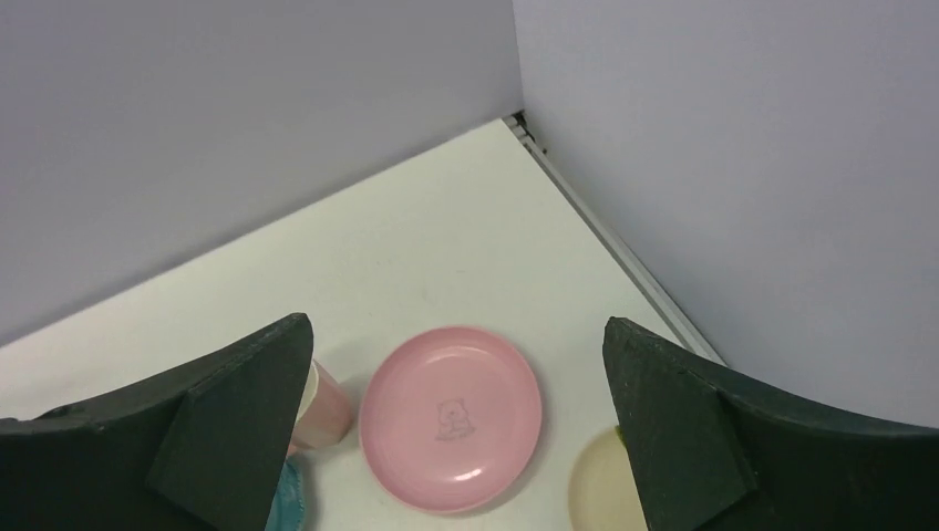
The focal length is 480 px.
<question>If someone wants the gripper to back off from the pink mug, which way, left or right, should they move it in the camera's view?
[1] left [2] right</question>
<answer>2</answer>
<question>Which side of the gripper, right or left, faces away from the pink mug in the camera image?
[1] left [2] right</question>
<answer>2</answer>
